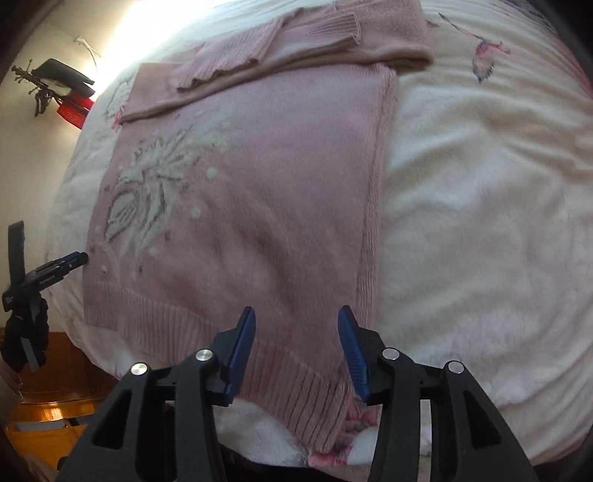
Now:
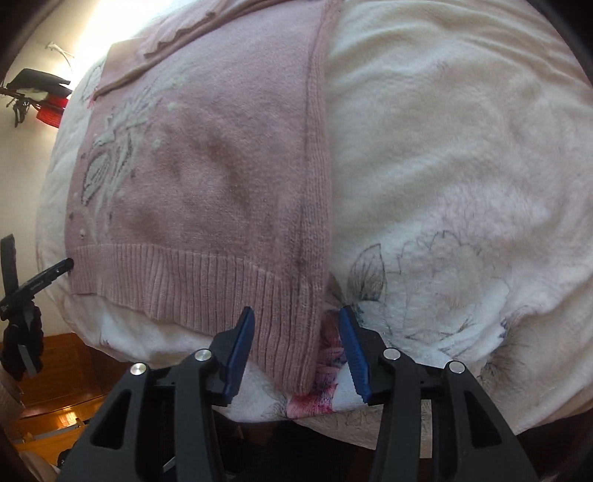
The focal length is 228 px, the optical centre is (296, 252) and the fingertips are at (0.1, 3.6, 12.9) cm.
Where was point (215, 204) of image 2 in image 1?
[260, 296]
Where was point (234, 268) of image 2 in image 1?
[274, 354]
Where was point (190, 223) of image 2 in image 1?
[233, 306]
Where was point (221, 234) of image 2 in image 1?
[265, 323]
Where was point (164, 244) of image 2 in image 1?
[203, 317]
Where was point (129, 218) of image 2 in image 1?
[163, 280]
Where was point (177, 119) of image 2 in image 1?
[219, 192]
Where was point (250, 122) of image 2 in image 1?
[303, 231]
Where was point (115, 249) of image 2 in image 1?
[144, 302]
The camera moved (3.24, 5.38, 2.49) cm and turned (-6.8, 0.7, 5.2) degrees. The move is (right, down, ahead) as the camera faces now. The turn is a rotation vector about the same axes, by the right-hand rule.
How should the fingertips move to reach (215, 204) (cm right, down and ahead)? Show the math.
Match in image 1: (260, 296)
Lens distortion: too large to triangulate
Depth by eye ≈ 15.6 cm
Right of the camera ≈ -5.9 cm
Down from the camera ≈ -3.5 cm
Offset = (right, down, depth) - fingertips = (-5.9, -3.5, 15.6) - (0.1, 3.6, 12.9) = (-6.0, -7.1, 2.7) cm
If I closed now, would that point be between the fingertips? no
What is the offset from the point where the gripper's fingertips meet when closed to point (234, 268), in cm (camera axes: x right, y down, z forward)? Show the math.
Match in image 1: (274, 354)
Lens distortion: too large to triangulate
Depth by eye ≈ 15.2 cm
Right of the camera ≈ -4.3 cm
Down from the camera ≈ 1.1 cm
Offset = (right, down, depth) - fingertips = (-4.3, 1.1, 15.2) - (0.1, 3.6, 12.9) = (-4.4, -2.5, 2.3) cm
If I closed now, would that point be between the fingertips? no
